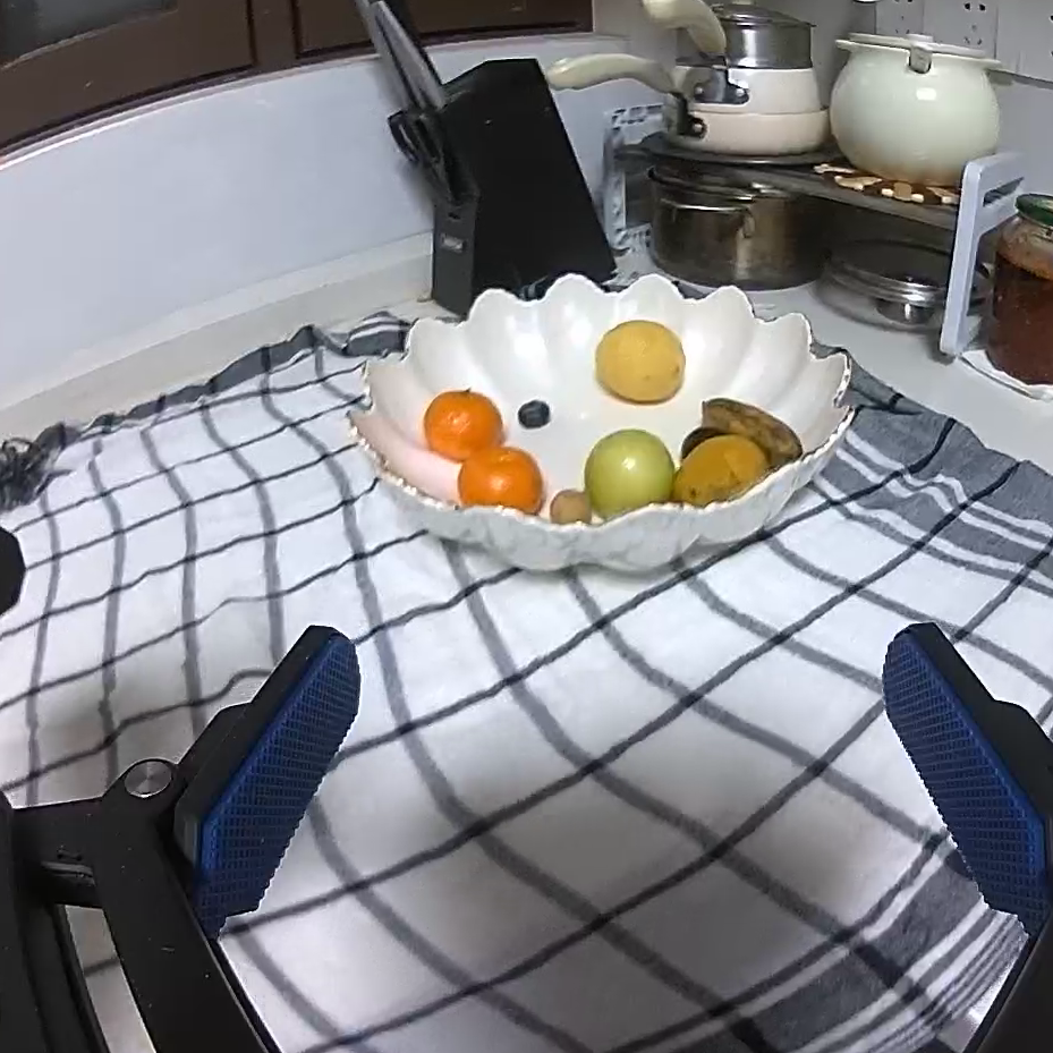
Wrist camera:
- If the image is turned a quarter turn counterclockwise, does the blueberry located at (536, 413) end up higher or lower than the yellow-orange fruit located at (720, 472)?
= lower
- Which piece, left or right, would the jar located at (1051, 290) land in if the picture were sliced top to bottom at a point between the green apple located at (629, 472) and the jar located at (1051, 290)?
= right
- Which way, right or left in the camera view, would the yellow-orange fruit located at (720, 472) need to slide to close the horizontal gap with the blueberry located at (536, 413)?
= left
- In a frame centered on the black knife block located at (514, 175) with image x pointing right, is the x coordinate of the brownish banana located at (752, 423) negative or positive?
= positive
